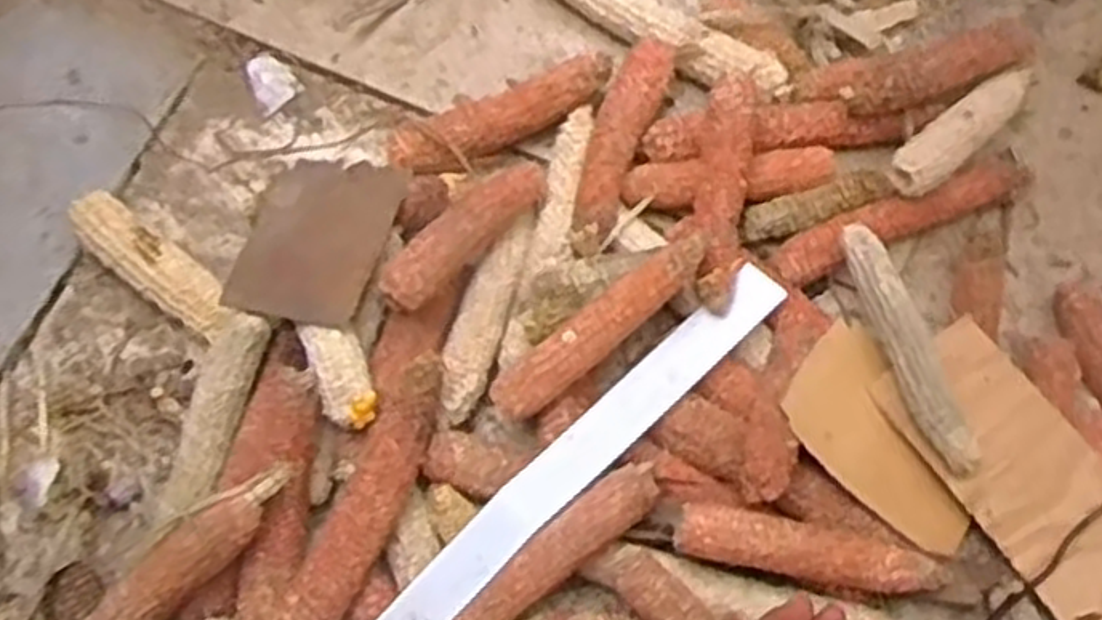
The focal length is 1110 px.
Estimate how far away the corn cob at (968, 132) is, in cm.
66.3
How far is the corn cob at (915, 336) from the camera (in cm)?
61.0
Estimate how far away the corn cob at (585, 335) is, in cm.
59.9
